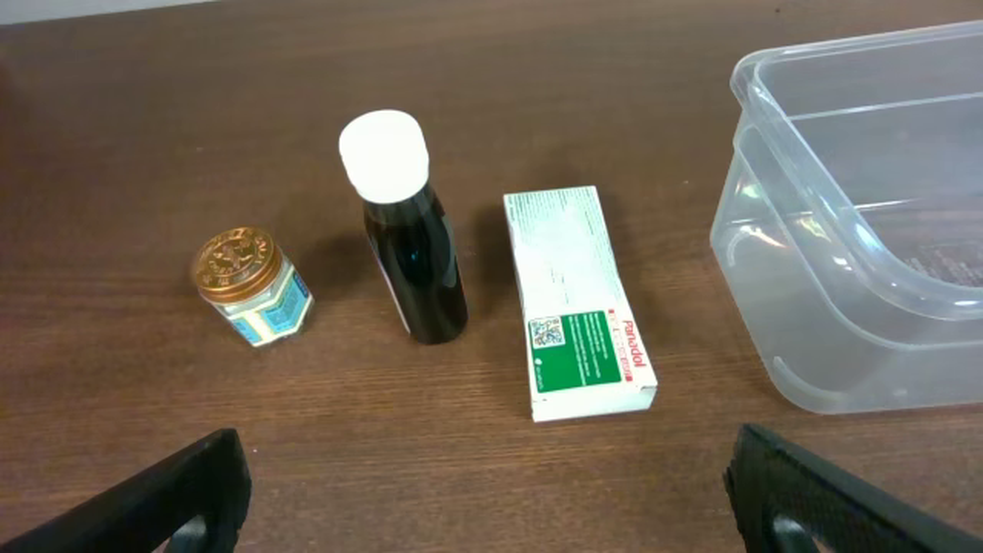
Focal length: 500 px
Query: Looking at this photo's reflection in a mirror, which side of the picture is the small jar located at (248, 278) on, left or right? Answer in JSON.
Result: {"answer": "right"}
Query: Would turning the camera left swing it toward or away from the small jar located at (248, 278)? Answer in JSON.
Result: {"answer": "toward"}
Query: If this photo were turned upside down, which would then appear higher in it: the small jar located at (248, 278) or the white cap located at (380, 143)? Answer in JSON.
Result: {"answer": "the small jar"}
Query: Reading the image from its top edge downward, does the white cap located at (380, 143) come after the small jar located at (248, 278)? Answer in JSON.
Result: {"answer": "no"}
